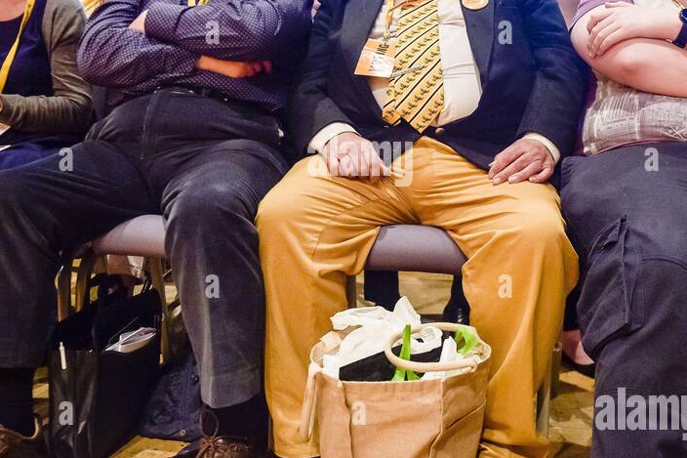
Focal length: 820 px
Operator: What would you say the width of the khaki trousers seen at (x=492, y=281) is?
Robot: 0.55m.
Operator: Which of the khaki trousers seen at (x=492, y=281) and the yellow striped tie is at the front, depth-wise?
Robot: The khaki trousers.
